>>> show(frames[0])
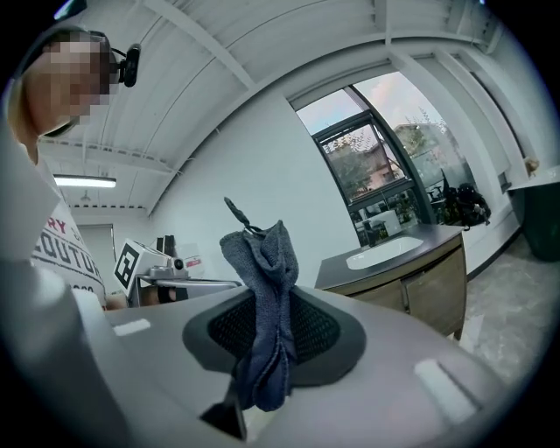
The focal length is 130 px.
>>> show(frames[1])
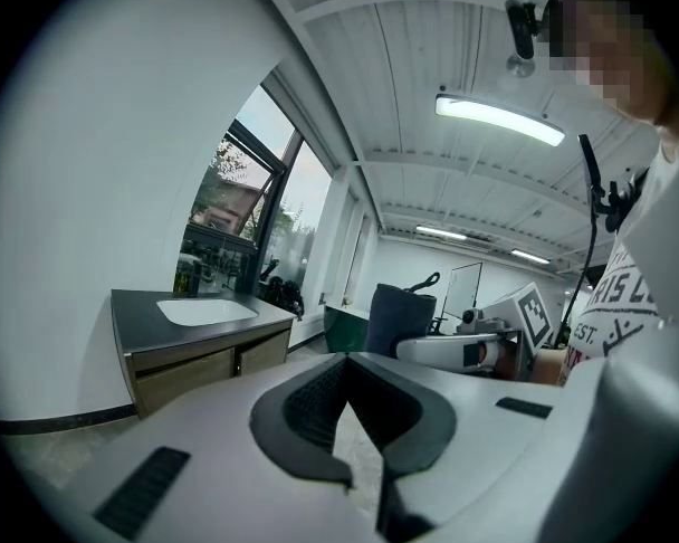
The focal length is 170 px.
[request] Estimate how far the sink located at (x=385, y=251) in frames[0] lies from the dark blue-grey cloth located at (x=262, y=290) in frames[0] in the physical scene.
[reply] 0.89 m
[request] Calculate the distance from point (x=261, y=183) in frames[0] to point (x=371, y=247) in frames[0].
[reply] 1.14 m
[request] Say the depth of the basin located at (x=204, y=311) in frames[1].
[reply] 0.66 m
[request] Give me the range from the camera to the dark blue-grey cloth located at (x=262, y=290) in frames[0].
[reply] 0.09 m
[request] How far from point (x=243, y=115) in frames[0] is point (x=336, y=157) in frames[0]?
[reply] 1.29 m
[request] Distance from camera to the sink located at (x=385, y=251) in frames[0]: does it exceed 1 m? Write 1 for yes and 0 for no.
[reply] 0
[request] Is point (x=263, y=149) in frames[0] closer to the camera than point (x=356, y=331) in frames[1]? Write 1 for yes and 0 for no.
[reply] 1
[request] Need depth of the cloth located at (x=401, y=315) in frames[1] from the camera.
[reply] 0.14 m
